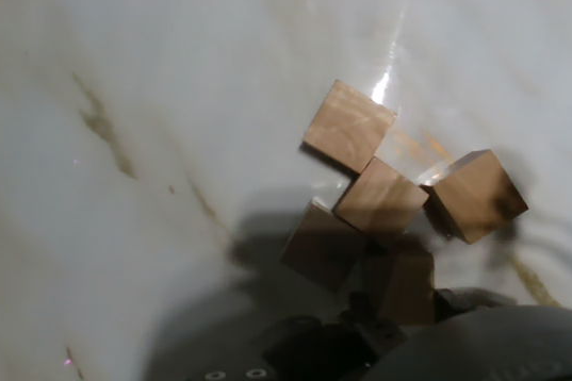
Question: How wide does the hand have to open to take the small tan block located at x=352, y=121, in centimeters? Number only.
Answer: 2.9

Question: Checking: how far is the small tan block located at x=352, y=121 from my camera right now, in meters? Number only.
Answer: 0.202

